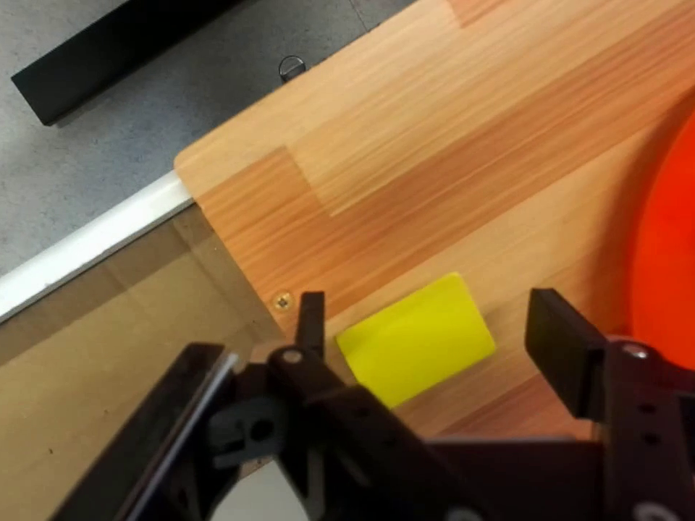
Question: What depth would a depth sensor at the camera report for the yellow block @ (416,340)?
a. 815 millimeters
b. 393 millimeters
c. 190 millimeters
d. 92 millimeters
Answer: c. 190 millimeters

Question: What depth would a depth sensor at the camera report for point (306,367)?
a. 67 millimeters
b. 39 millimeters
c. 117 millimeters
Answer: c. 117 millimeters

Question: What depth would a depth sensor at the camera report for point (373,358)?
a. 1366 millimeters
b. 707 millimeters
c. 366 millimeters
d. 190 millimeters
Answer: d. 190 millimeters

Question: What depth would a depth sensor at the camera report for point (581,260)?
a. 385 millimeters
b. 760 millimeters
c. 195 millimeters
Answer: c. 195 millimeters

Question: What depth would a depth sensor at the camera report for point (266,192)?
a. 330 millimeters
b. 180 millimeters
Answer: b. 180 millimeters

Question: What depth would a depth sensor at the camera report for point (654,168)?
a. 378 millimeters
b. 533 millimeters
c. 189 millimeters
d. 267 millimeters
Answer: c. 189 millimeters

Question: Please determine how far apart point (22,155) and the yellow block @ (416,340) are.
a. 707 millimeters
b. 213 millimeters
c. 474 millimeters
d. 318 millimeters
Answer: a. 707 millimeters

